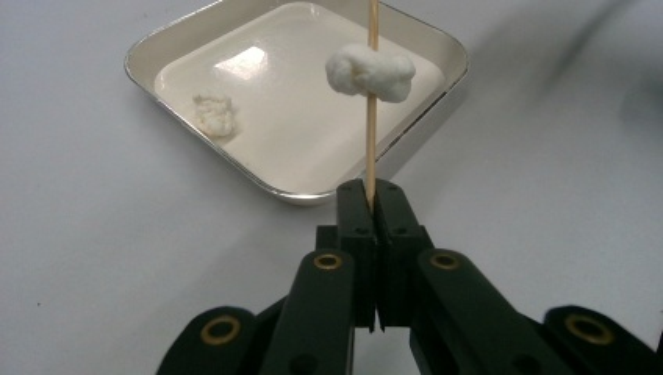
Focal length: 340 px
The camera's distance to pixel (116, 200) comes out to 0.153 meters.
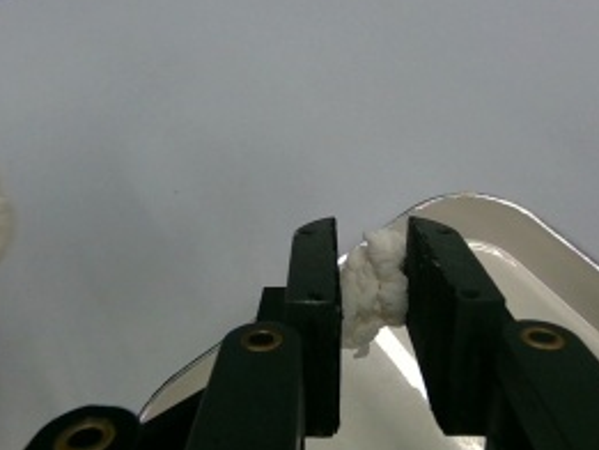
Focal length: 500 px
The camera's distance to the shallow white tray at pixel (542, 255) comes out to 0.155 meters.
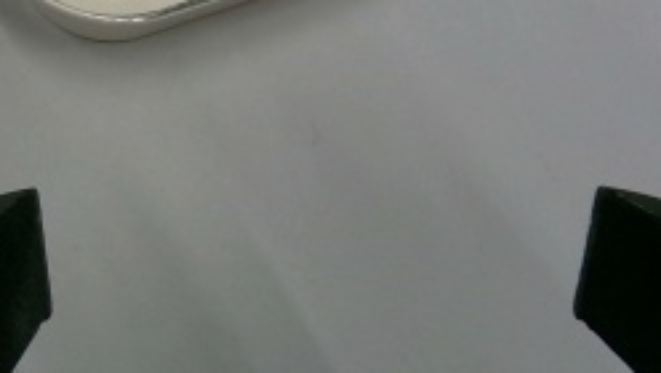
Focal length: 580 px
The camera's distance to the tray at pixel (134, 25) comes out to 0.151 meters.
